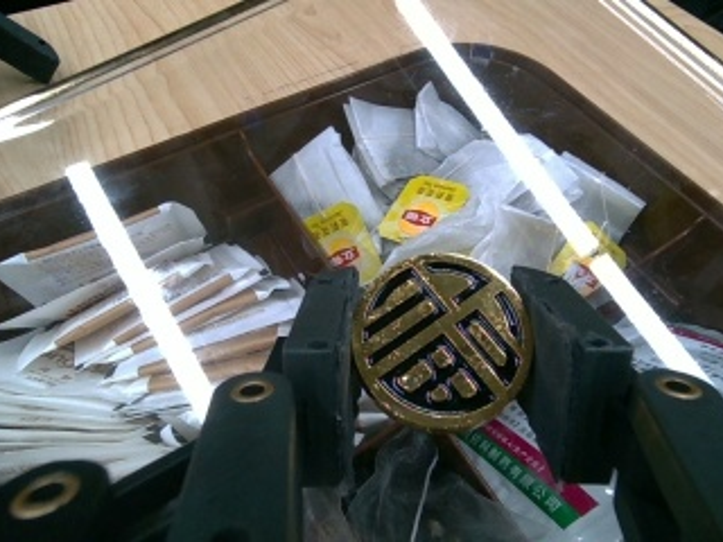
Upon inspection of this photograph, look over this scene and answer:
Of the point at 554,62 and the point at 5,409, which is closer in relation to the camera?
the point at 5,409

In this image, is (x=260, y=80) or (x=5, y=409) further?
(x=260, y=80)

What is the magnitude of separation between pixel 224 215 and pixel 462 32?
0.222m

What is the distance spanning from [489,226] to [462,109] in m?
0.085

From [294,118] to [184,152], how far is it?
1.79 inches

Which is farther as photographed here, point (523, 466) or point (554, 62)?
point (554, 62)

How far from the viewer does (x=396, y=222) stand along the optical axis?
18.9 cm

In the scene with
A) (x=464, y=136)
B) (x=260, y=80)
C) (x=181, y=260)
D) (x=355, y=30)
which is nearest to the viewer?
(x=181, y=260)

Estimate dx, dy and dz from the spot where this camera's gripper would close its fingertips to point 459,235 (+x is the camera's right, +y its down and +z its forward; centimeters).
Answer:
(1.8, -1.9, 5.6)

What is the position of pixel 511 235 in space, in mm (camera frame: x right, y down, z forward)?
(54, -12, 171)

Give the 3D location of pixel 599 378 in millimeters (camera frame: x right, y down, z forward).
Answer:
(34, 15, 68)

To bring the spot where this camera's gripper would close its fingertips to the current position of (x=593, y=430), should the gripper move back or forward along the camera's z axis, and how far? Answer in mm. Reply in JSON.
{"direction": "back", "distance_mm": 41}

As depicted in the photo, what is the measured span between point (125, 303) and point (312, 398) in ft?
0.409

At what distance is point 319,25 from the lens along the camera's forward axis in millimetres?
330

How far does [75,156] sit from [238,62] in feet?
0.360

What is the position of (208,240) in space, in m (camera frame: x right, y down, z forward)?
(-0.060, -0.012, 0.199)

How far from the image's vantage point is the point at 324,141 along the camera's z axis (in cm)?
19.9

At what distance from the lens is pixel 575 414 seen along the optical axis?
0.070 metres

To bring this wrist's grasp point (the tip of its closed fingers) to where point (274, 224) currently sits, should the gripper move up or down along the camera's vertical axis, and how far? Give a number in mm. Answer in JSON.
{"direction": "up", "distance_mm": 25}

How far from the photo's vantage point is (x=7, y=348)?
169 mm

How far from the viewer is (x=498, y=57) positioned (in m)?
0.215

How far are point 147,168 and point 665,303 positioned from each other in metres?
0.207

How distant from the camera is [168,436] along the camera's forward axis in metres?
0.133

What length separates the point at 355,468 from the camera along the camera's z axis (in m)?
0.131

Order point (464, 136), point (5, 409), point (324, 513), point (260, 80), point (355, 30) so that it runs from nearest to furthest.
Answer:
point (324, 513)
point (5, 409)
point (464, 136)
point (260, 80)
point (355, 30)

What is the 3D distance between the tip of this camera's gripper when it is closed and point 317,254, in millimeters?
68

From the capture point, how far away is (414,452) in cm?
13.4
